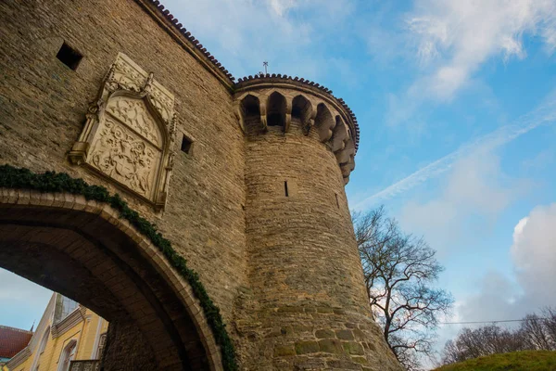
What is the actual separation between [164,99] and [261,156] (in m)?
3.00

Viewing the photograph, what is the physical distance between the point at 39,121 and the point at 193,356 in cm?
445

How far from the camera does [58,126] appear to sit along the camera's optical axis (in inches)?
207

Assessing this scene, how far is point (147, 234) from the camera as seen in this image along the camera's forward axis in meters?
5.73

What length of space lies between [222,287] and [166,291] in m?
1.09

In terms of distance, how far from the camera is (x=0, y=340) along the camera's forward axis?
1095 inches

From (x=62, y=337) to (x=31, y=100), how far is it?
16404 millimetres

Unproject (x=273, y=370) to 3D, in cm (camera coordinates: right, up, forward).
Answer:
(-7, -314, 616)

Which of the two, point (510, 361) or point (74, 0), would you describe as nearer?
point (74, 0)

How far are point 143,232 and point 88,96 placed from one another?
96.2 inches

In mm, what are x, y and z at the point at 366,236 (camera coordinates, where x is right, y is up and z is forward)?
(4064, -2319, 16656)

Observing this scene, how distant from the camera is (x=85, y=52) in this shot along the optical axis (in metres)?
6.43

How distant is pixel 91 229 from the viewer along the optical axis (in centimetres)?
564

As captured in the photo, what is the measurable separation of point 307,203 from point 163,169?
11.8 feet

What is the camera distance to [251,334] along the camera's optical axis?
6.66m

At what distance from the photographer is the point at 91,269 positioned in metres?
6.43

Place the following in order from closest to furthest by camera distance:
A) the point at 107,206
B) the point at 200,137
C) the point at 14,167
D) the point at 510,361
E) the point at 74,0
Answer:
1. the point at 14,167
2. the point at 107,206
3. the point at 74,0
4. the point at 200,137
5. the point at 510,361

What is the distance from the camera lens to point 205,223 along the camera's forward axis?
7.21 metres

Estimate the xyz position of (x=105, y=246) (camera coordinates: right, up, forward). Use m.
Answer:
(-2.84, -1.00, 5.96)

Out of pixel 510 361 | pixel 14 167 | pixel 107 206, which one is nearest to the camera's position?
pixel 14 167

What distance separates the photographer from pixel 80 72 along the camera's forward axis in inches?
240

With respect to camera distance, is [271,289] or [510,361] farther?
[510,361]

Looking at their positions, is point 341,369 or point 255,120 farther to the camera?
point 255,120
